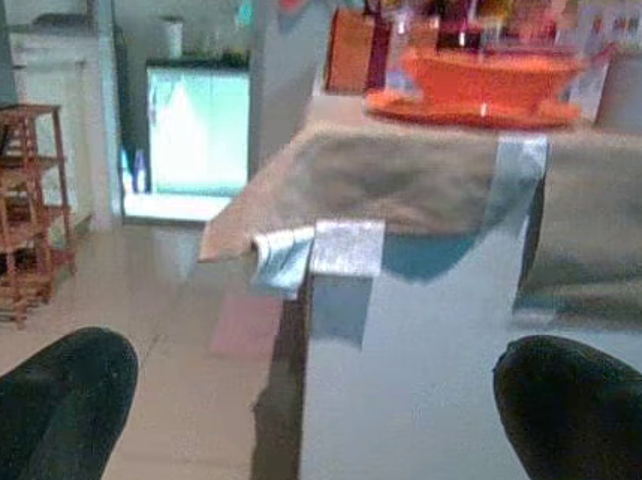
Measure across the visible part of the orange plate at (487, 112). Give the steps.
Actual span ≈ 21.8 cm
Opposite edges: (365, 104), (578, 119)
Span in the image = sqrt((578 - 365)^2 + (119 - 104)^2) = 214 px
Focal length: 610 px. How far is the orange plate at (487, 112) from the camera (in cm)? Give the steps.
Distance = focal length * actual span / span in the image = 610 * 21.8 / 214 = 62.1 cm
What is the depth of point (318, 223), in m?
0.606
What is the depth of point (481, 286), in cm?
64.9
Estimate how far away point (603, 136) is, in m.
0.589
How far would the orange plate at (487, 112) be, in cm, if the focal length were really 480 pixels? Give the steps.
Distance = focal length * actual span / span in the image = 480 * 21.8 / 214 = 48.9 cm
